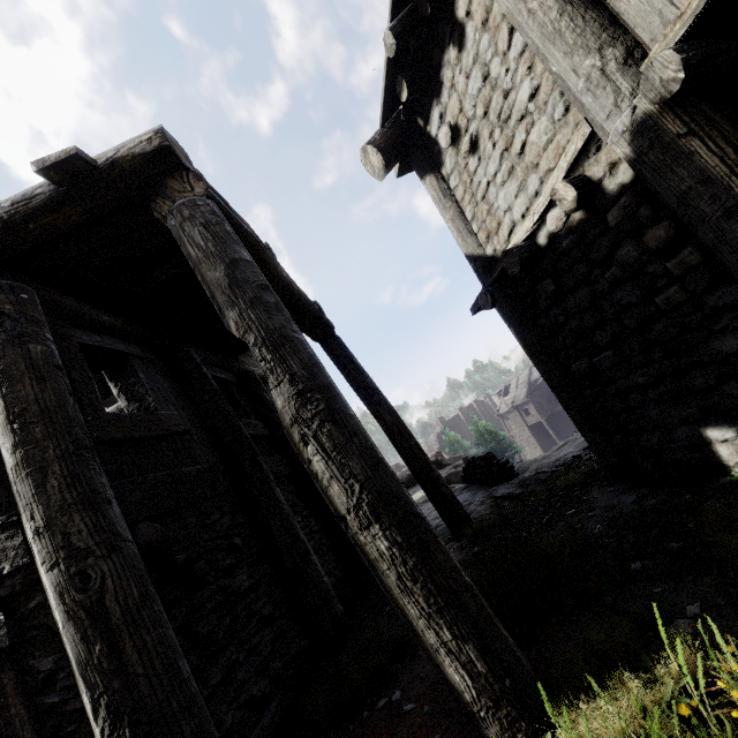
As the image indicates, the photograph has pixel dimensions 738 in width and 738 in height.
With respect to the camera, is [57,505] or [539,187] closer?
[57,505]

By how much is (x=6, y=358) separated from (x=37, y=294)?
1.23 metres

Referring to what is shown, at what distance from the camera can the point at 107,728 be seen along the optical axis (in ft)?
7.23

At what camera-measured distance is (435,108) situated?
5129mm

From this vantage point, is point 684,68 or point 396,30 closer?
point 684,68

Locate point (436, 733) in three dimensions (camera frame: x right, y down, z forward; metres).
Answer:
(0.42, 2.29, 2.32)

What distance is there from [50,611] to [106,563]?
1.57 feet

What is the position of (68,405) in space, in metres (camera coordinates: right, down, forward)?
(-2.49, 0.30, 3.06)

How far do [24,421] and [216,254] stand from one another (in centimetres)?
193

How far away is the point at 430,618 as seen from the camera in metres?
1.99

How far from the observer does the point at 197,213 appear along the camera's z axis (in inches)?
117

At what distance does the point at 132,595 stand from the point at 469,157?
5768 millimetres

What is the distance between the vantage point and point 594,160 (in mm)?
3328

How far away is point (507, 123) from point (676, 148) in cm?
195

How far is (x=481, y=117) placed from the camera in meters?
4.42

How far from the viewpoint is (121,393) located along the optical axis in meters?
4.55

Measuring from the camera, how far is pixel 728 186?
8.17 ft

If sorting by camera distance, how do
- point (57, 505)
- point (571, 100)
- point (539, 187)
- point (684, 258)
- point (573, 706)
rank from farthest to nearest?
point (539, 187), point (571, 100), point (684, 258), point (57, 505), point (573, 706)

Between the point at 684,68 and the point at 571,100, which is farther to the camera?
the point at 571,100

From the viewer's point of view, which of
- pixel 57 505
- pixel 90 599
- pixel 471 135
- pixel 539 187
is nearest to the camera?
pixel 90 599

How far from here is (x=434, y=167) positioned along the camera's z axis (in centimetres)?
562

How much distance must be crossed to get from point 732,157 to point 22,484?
542cm

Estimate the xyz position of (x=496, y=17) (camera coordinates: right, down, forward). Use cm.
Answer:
(127, -350, 368)
